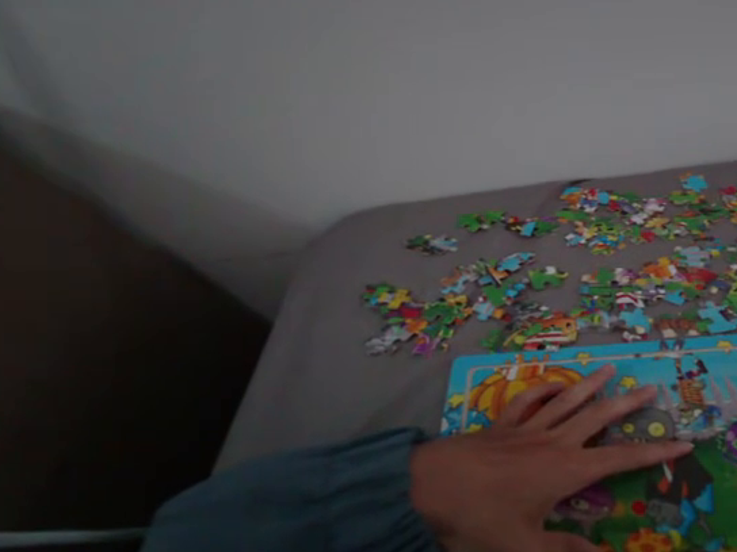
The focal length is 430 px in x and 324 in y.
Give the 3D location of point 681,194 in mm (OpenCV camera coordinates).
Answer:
(321, -116, 388)

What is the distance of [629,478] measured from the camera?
0.24m

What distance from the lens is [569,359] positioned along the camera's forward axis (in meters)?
0.32

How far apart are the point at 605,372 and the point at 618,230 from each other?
0.668ft

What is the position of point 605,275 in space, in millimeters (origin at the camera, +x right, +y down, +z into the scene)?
(198, 4, 353)

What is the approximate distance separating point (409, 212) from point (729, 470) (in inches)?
16.68

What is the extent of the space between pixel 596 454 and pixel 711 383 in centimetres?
11.1

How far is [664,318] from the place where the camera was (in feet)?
0.99

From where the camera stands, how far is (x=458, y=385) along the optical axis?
1.108ft

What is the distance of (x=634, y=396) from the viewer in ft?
0.85

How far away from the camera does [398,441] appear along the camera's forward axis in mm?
238

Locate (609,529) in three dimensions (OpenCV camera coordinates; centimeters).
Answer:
(12.4, 18.8, 22.9)

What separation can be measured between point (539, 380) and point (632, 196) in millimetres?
283

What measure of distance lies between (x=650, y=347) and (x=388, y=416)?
0.20 meters

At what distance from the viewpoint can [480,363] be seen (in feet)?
1.13

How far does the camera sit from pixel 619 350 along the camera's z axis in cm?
30.1

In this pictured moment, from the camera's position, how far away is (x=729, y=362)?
0.831ft

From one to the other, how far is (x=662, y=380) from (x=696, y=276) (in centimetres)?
13.1
